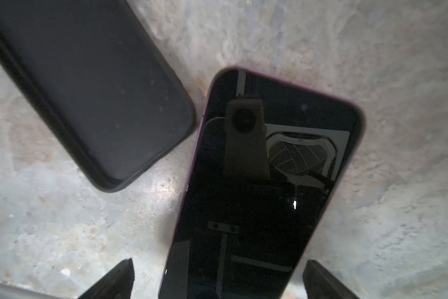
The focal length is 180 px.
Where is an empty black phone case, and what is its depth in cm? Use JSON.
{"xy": [86, 90], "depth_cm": 9.8}
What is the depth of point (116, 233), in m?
0.119
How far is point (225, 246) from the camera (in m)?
0.100
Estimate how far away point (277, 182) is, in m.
0.087
